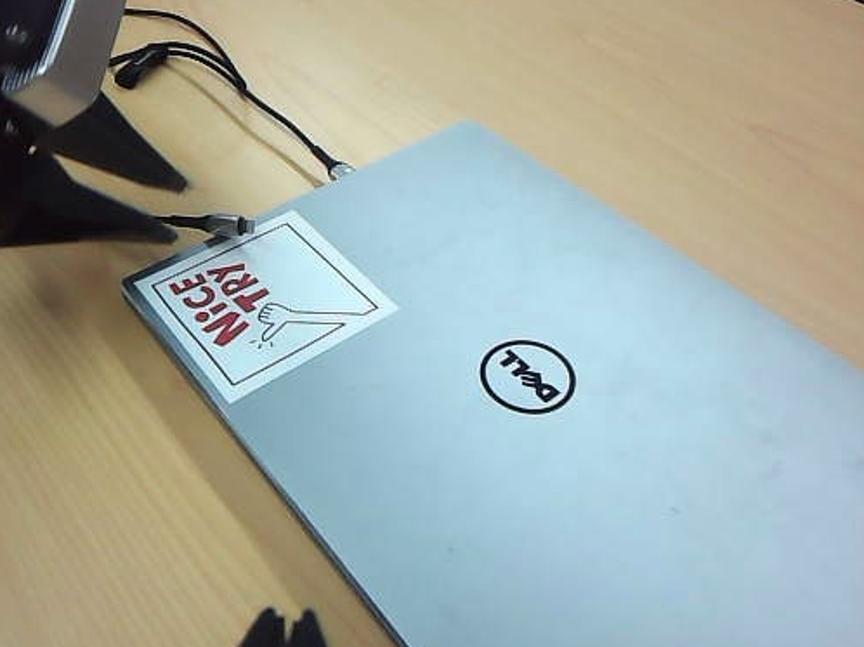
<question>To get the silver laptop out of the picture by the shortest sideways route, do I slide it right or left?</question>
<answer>right</answer>
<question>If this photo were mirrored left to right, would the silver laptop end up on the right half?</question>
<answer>no</answer>
